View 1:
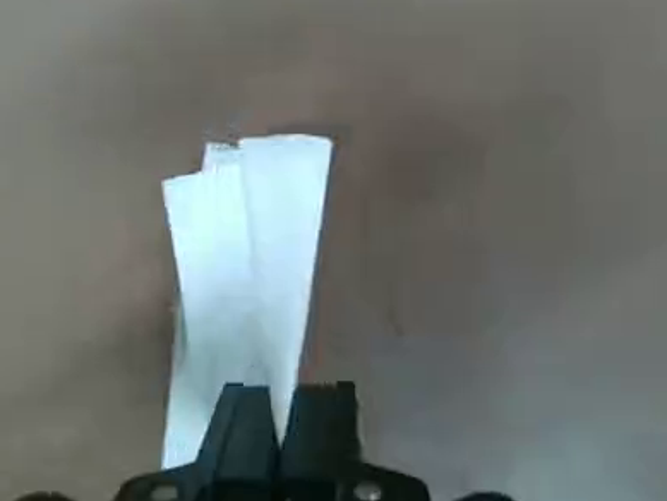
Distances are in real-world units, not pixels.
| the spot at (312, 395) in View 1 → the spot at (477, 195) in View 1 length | 0.075 m |
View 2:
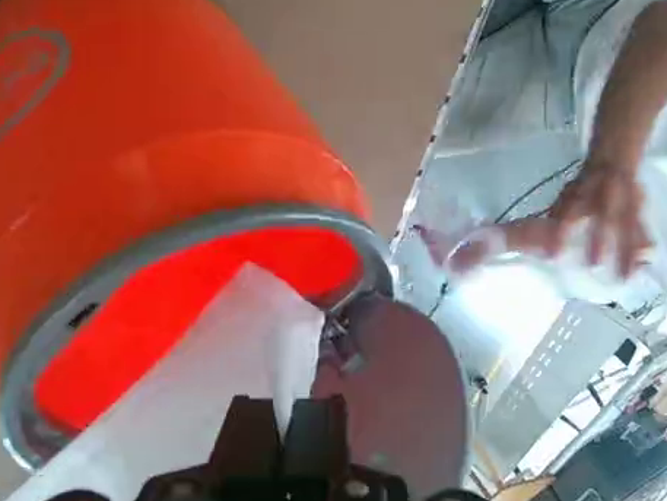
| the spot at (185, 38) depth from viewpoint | 0.241 m |
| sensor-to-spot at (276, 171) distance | 0.197 m |
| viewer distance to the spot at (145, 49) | 0.225 m |
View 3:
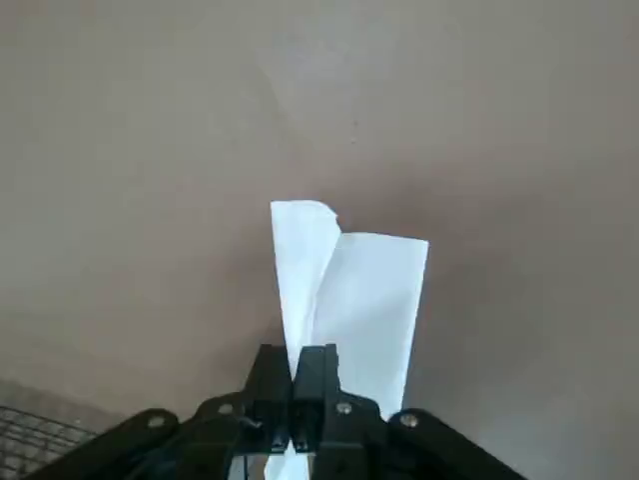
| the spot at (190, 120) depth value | 0.197 m |
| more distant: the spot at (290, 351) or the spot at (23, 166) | the spot at (23, 166) |
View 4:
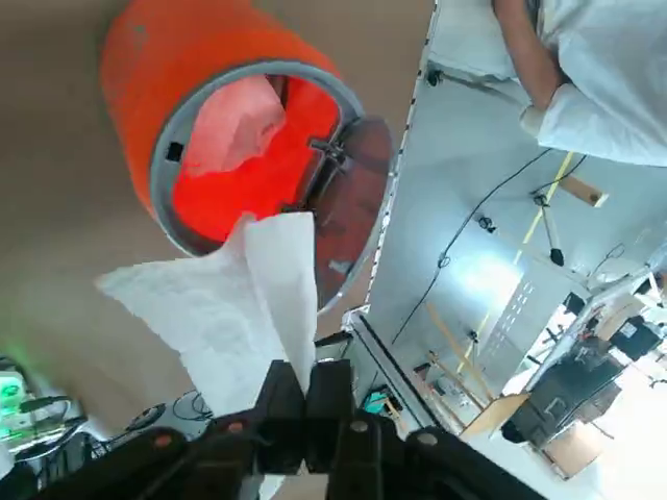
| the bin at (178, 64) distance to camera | 0.244 m |
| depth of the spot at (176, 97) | 0.236 m |
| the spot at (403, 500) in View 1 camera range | 0.103 m |
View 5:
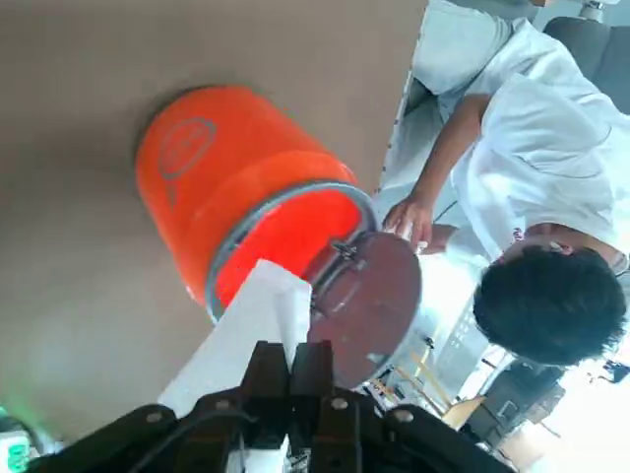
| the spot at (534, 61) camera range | 0.762 m |
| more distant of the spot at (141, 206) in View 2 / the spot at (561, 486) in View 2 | the spot at (561, 486) in View 2 |
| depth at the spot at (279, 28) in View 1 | 0.159 m |
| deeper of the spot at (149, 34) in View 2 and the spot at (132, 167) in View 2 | the spot at (149, 34) in View 2 |
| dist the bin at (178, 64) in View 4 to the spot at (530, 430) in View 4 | 2.804 m |
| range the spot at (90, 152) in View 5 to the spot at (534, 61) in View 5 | 0.815 m |
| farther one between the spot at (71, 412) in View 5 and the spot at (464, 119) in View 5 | the spot at (464, 119) in View 5 |
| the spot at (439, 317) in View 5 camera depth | 3.113 m |
